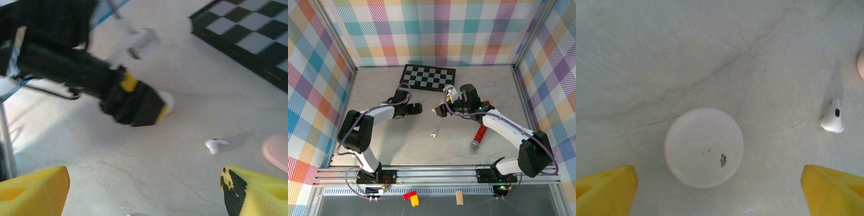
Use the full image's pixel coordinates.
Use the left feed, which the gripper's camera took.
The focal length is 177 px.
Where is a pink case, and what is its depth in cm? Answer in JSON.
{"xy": [277, 150], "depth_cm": 22.4}
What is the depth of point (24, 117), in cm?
48.5
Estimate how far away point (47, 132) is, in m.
0.42
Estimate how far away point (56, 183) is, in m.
0.08
